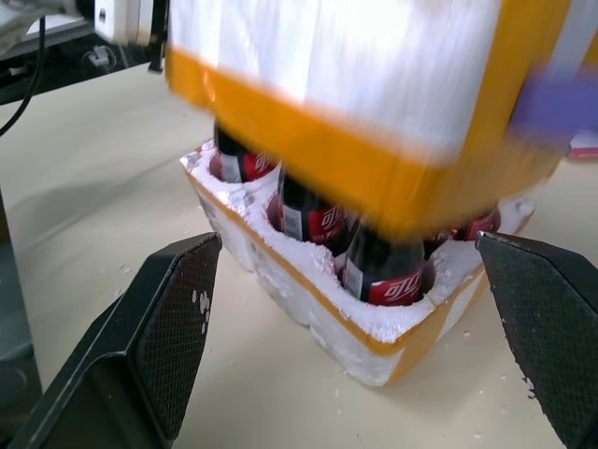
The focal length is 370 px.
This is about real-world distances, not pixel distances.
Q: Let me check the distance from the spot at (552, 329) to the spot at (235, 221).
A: I get 24.4 cm.
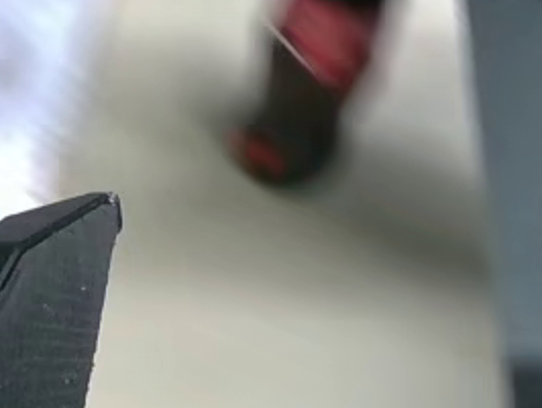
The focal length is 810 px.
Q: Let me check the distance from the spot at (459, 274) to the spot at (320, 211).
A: I get 6.9 cm.
